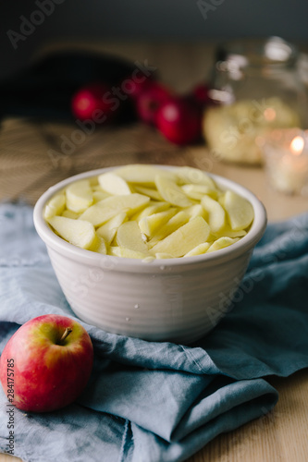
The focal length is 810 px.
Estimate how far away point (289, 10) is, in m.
1.48
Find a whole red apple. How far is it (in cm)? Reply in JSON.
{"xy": [179, 121], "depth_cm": 108.9}
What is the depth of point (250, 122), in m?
1.02
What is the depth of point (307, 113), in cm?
107.2
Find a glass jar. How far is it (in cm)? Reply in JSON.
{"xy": [252, 97], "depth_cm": 104.4}
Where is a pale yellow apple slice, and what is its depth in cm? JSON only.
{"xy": [114, 208], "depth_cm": 73.1}
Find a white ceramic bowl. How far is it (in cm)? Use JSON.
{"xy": [151, 284], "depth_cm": 68.5}
